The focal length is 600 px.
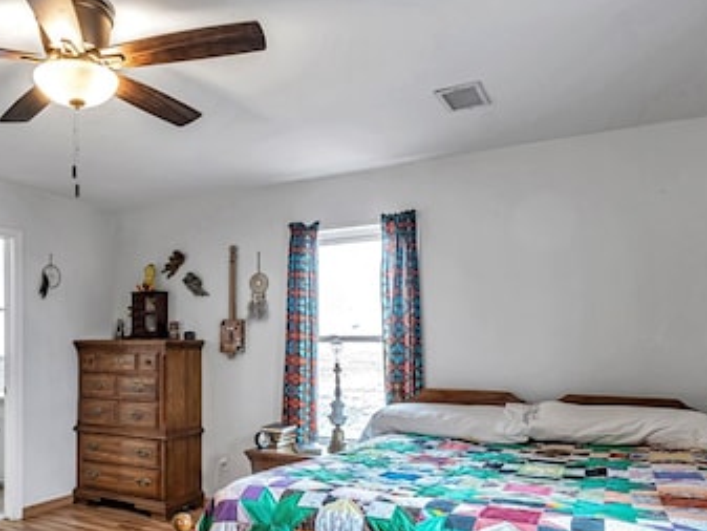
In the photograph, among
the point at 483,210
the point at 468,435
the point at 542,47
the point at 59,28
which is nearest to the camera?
the point at 59,28

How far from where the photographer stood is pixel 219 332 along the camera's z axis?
4.66 meters

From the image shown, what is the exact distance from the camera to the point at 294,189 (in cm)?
459

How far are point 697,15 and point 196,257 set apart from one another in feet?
11.3

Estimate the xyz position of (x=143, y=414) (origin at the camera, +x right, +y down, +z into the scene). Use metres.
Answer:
(-1.60, 1.13, 4.28)

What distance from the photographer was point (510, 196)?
403 cm

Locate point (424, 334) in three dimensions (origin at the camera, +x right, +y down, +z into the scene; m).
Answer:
(0.43, 0.47, 4.10)

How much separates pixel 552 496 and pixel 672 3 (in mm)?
1786

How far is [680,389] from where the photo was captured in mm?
3606

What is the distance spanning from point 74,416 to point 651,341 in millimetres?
4046

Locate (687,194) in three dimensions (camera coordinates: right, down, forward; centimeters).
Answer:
(173, -35, 372)

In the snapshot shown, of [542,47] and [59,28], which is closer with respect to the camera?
[59,28]

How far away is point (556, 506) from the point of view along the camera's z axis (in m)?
2.03

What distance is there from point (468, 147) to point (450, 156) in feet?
0.59

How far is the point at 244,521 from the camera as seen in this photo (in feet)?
6.87

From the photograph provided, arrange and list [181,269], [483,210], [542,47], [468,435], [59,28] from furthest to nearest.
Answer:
[181,269] > [483,210] > [468,435] > [542,47] > [59,28]

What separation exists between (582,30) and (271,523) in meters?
2.20

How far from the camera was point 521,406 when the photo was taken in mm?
3546

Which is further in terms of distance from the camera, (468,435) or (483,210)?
(483,210)

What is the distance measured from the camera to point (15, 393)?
4.02m

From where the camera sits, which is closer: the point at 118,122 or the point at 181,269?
the point at 118,122

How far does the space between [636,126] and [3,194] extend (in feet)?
13.4

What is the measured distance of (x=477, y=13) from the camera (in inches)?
95.7
